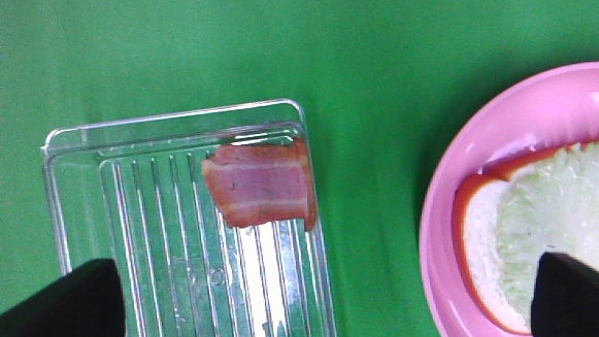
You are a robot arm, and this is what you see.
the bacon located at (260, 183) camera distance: 30 cm
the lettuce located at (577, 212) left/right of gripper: right
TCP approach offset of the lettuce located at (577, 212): 15 cm
